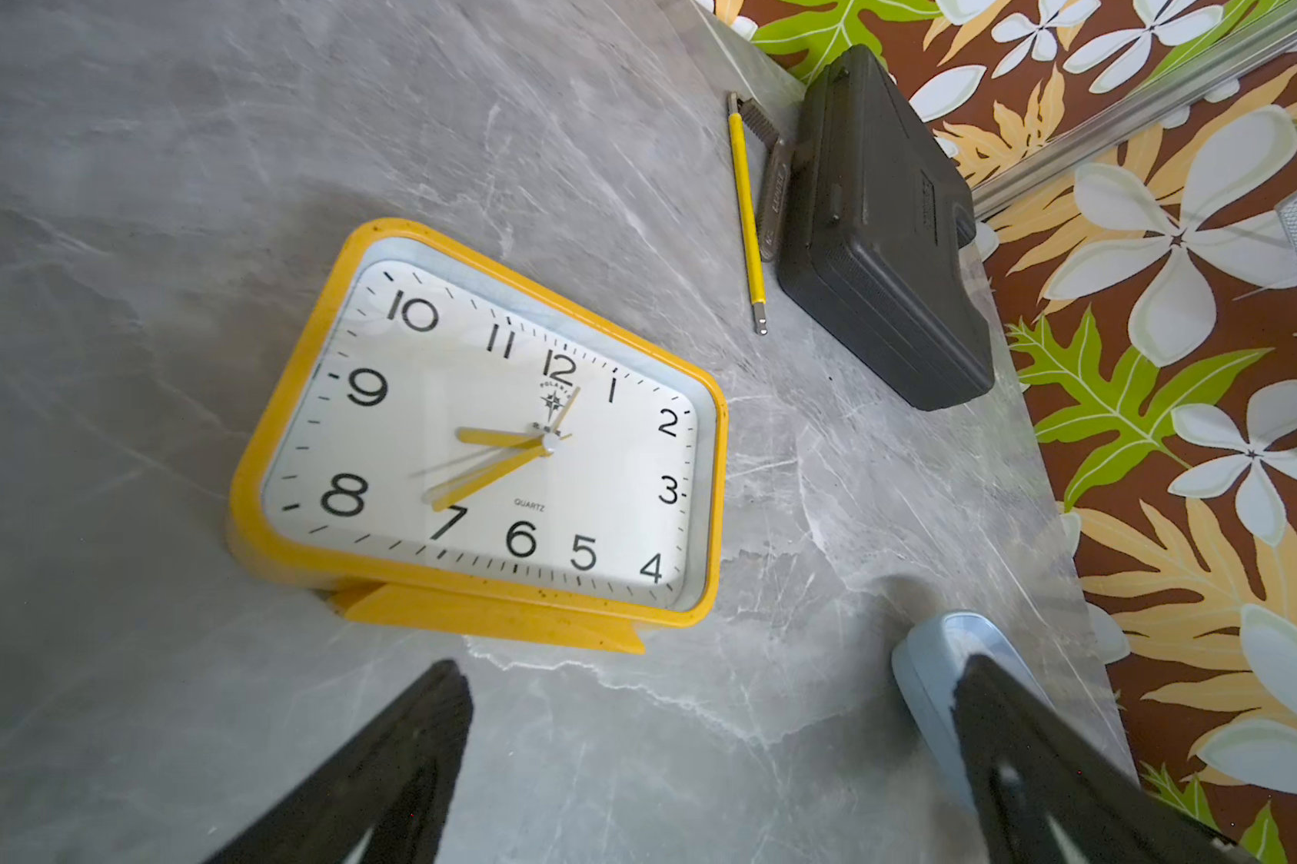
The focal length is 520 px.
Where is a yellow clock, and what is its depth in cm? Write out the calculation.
Pixel: (480, 477)
Edges: (283, 372), (717, 583)
Size in the image = √((717 − 283)² + (583 − 372)²) = 483 px
Real size ≈ 14.5 cm
Depth = focal length × real size ÷ size in the image = 520 × 14.5 ÷ 483 = 15.6 cm
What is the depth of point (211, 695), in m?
0.131
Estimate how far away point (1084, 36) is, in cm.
52.8
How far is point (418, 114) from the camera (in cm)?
21.5
